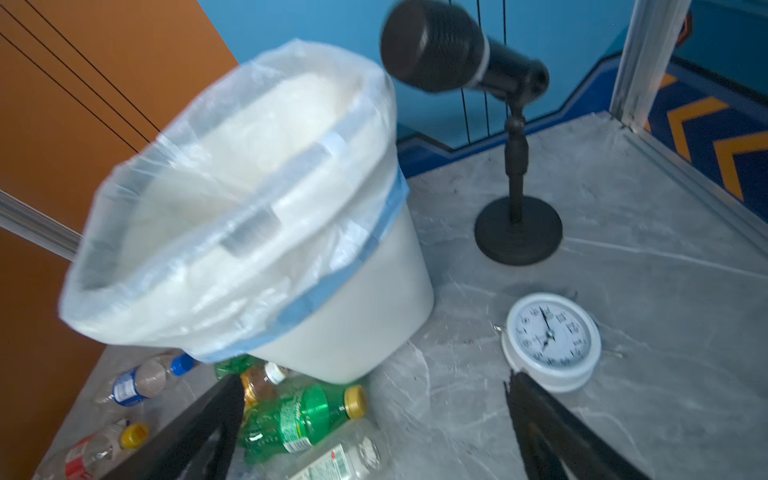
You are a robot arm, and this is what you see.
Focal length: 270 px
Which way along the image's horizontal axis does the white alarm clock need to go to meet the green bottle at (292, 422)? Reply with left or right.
Left
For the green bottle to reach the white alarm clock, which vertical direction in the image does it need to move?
Up
